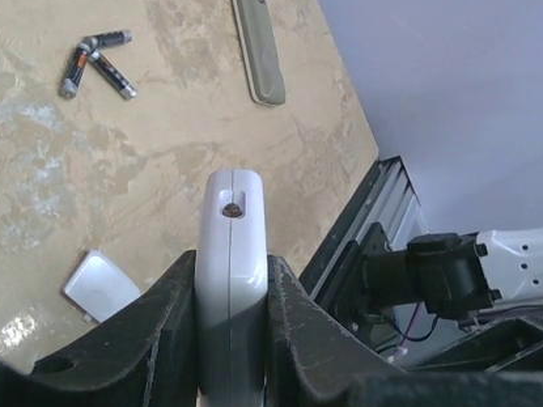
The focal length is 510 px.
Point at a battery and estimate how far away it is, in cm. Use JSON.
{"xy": [113, 75], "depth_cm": 36.4}
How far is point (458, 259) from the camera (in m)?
0.52
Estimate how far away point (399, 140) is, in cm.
82.8
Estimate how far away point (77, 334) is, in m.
0.30
